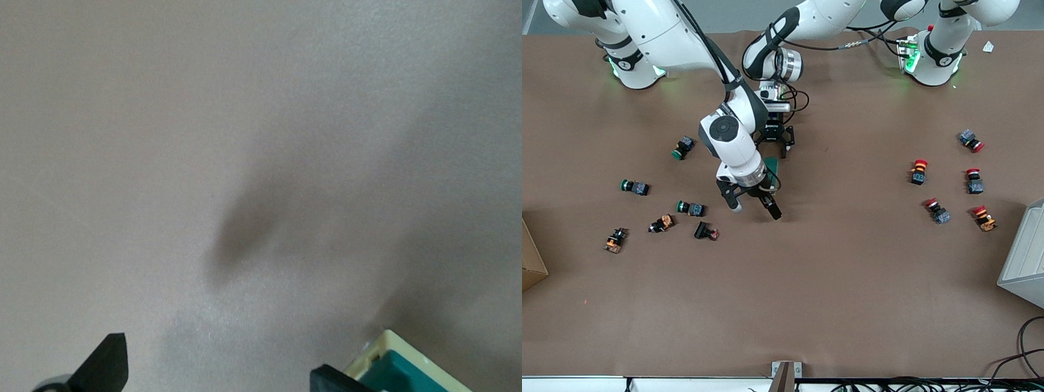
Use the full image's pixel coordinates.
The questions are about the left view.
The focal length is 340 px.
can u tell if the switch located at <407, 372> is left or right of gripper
right

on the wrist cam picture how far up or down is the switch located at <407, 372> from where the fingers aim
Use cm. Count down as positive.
0.1

